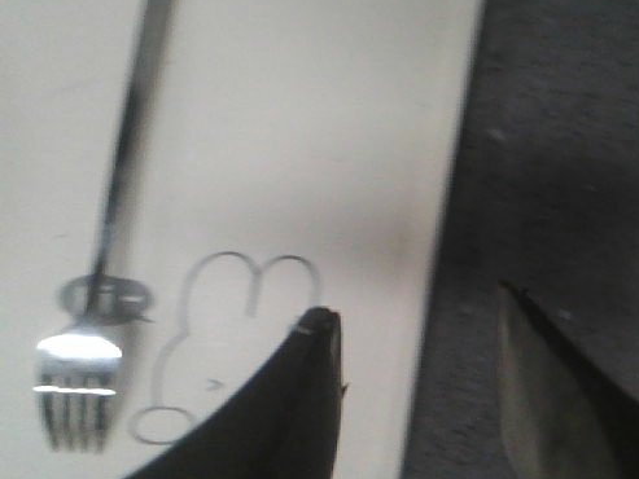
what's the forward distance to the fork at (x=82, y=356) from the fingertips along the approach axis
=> 9.0 centimeters
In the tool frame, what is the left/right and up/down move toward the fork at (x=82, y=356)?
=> left: 11.8 centimeters, then down: 6.7 centimeters
